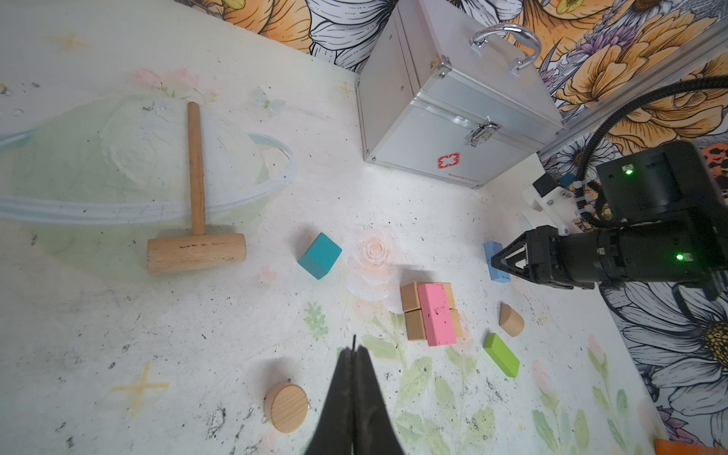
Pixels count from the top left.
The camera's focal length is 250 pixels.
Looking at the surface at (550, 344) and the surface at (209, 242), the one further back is the surface at (550, 344).
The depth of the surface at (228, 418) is 20.3 cm.
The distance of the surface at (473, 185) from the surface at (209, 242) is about 43.4 cm.
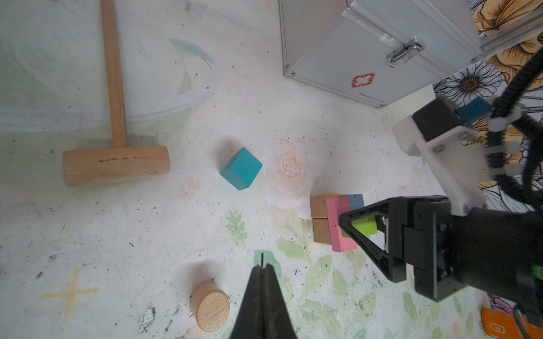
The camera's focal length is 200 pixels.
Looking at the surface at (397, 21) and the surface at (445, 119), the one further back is the surface at (397, 21).
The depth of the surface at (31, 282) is 13.9 cm.
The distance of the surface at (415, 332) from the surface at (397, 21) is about 44.1 cm.
